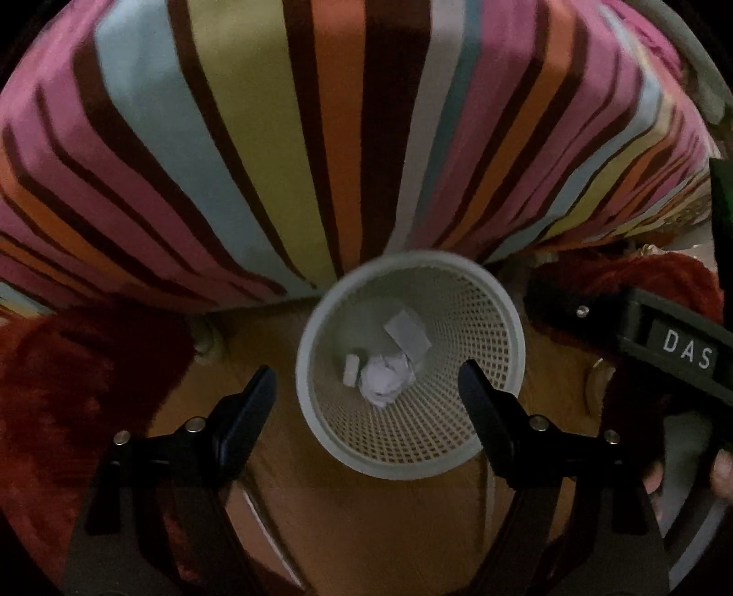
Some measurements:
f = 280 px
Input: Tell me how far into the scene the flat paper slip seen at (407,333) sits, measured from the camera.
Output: Depth: 46.5 cm.
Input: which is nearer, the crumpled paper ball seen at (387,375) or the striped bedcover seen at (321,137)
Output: Closer: the striped bedcover
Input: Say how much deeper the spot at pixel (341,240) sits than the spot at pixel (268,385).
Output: Close to 10.8 cm.
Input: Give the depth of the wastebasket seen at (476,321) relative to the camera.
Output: 35.4 cm from the camera.
